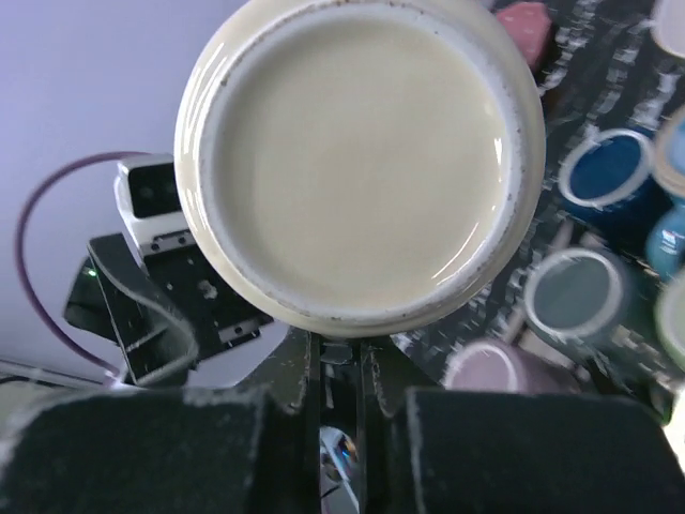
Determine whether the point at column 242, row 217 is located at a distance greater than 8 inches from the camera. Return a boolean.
False
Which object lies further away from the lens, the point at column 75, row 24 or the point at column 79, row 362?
The point at column 79, row 362
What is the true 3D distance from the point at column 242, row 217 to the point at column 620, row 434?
Around 3.1 inches
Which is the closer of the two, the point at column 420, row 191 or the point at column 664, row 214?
The point at column 420, row 191
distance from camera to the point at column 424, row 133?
Around 3.6 inches
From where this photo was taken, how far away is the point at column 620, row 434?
Around 1.2 inches
